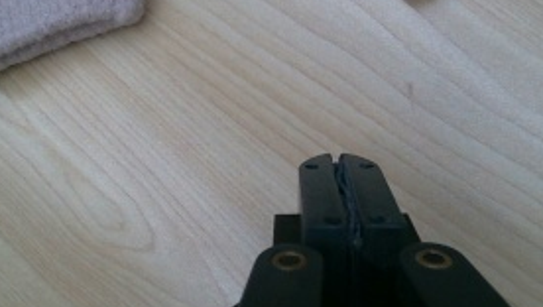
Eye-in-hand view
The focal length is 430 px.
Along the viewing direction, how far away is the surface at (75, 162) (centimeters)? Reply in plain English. The surface at (75, 162) has a depth from the camera of 16.6 cm.
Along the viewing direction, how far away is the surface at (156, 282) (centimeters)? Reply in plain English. The surface at (156, 282) has a depth from the camera of 15.6 cm.
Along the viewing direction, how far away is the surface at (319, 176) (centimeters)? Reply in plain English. The surface at (319, 176) has a depth from the camera of 9.8 cm.
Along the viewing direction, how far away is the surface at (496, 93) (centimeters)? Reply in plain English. The surface at (496, 93) has a depth from the camera of 14.5 cm.
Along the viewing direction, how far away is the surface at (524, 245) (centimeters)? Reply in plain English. The surface at (524, 245) has a depth from the camera of 13.8 cm.
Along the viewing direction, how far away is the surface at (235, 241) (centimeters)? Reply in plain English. The surface at (235, 241) has a depth from the camera of 15.3 cm.
